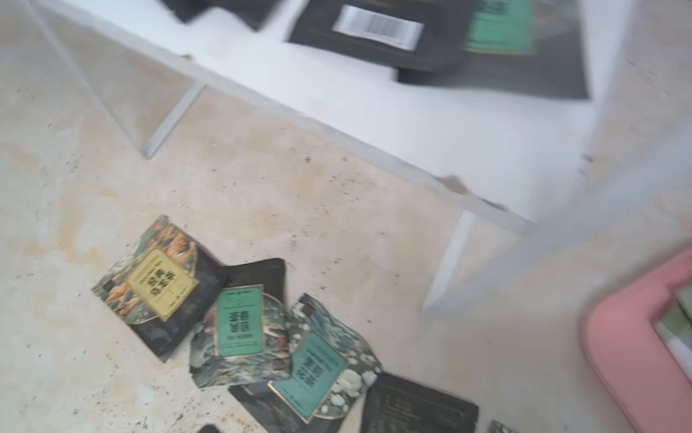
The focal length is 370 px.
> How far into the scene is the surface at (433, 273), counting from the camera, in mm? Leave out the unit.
304
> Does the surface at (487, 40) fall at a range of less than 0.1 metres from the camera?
No
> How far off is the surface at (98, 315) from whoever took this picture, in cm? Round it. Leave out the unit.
27
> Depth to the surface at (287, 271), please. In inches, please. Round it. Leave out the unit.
12
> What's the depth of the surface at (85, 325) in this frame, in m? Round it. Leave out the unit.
0.27
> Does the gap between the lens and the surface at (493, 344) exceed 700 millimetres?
No
